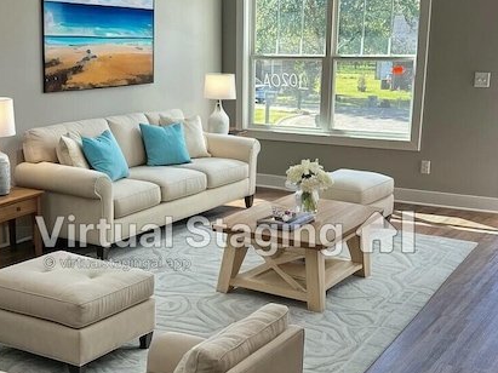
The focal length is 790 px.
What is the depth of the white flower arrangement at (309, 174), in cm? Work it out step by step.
Opposite edges: (286, 178), (331, 179)
True size ≈ 29.3 cm
Apparent size = √((331 − 286)² + (179 − 178)²) = 45 px
Depth = focal length × true size ÷ apparent size = 790 × 29.3 ÷ 45 = 514.4 cm
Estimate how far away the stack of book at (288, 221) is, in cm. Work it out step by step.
Opposite edges: (256, 224), (314, 220)
True size ≈ 37.5 cm
Apparent size = √((314 − 256)² + (224 − 220)²) = 58 px
Depth = focal length × true size ÷ apparent size = 790 × 37.5 ÷ 58 = 510.8 cm
